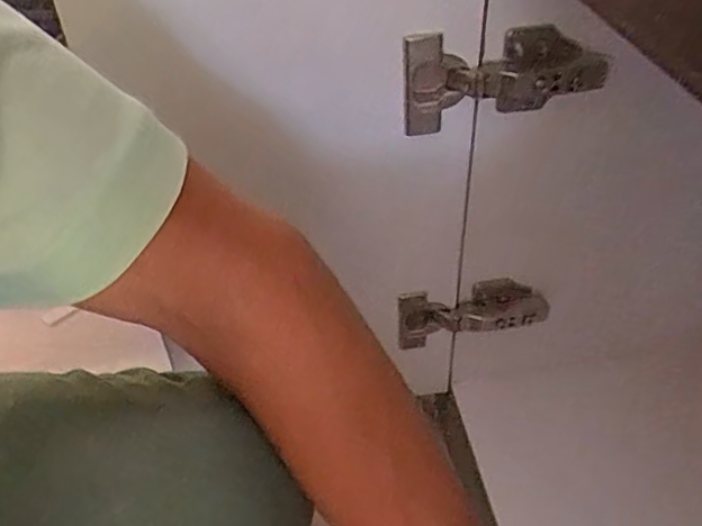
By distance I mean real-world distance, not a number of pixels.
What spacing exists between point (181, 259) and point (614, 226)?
1.380 feet

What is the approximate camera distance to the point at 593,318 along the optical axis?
612 millimetres

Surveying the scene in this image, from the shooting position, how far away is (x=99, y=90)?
0.740 ft

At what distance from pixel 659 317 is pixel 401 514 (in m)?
0.439

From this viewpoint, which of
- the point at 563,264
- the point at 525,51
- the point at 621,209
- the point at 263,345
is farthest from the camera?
the point at 563,264

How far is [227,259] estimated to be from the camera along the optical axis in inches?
9.33

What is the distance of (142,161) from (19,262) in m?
0.053

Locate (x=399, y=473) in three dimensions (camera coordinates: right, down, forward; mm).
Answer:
(19, 82, 251)

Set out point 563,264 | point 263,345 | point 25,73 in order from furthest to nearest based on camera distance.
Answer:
point 563,264
point 263,345
point 25,73

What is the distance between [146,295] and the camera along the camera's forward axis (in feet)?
0.765

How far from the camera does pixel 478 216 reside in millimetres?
554

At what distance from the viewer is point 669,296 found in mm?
585

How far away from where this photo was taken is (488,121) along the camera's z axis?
43.6 cm

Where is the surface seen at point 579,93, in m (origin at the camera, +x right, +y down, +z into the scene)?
(0.145, -0.107, 0.411)

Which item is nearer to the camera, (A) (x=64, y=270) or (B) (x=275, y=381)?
(A) (x=64, y=270)

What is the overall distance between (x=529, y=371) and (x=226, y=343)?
0.452 meters

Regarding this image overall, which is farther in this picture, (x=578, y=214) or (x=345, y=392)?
(x=578, y=214)

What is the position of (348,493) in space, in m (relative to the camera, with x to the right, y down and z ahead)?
(-0.001, 0.089, 0.251)

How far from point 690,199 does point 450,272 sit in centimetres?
21.5

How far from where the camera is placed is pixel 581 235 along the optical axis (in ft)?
1.825

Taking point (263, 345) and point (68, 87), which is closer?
point (68, 87)

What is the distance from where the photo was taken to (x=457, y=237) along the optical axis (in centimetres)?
58.6

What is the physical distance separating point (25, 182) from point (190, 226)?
0.056m
